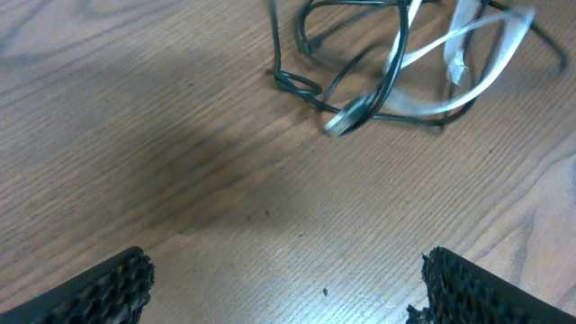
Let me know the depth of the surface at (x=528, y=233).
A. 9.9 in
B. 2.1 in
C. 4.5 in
A
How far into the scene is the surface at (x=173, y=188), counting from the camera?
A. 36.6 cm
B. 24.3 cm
B
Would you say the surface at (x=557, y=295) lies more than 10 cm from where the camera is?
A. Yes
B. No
A
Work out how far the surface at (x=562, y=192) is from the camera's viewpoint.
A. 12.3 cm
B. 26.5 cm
B
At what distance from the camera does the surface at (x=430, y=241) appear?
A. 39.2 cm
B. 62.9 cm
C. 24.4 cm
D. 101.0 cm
C
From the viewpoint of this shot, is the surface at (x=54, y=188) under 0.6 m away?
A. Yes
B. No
A
